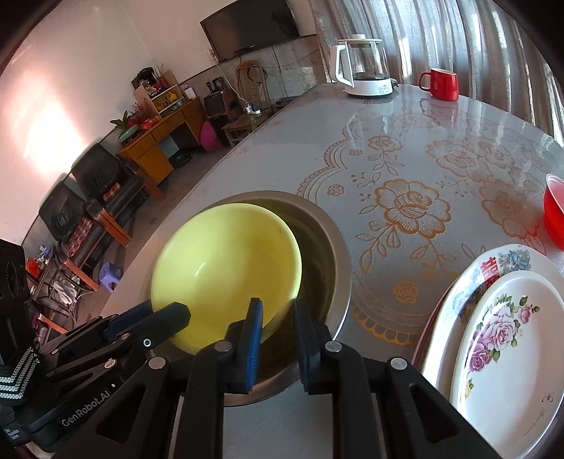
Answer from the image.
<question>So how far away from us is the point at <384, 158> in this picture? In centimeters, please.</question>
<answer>25.7</answer>
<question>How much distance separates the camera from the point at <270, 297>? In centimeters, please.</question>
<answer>15.6</answer>
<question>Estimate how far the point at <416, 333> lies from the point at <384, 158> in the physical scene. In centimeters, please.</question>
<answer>23.1</answer>
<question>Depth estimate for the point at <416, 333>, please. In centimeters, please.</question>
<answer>12.9</answer>
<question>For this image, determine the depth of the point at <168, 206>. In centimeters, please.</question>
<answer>203.7</answer>
